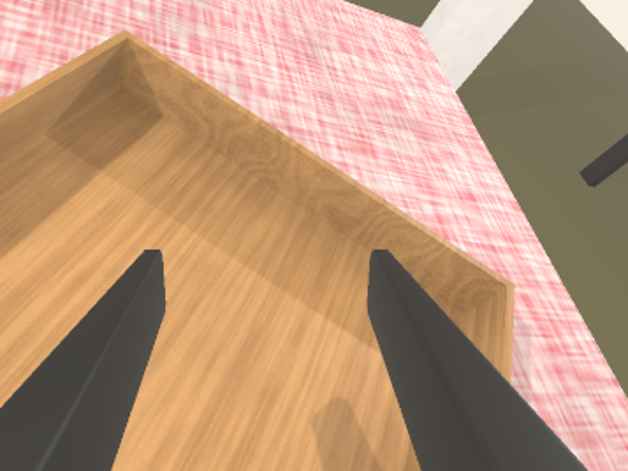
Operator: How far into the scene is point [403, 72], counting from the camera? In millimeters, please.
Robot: Roughly 426 mm
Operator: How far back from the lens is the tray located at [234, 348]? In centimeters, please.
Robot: Roughly 20.4 cm
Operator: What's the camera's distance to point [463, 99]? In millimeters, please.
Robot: Roughly 2632 mm
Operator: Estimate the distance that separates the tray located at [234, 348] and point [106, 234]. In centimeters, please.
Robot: Roughly 6.9 cm
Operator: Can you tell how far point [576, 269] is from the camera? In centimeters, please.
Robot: Roughly 214.4 cm
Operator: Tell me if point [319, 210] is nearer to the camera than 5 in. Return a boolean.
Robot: False
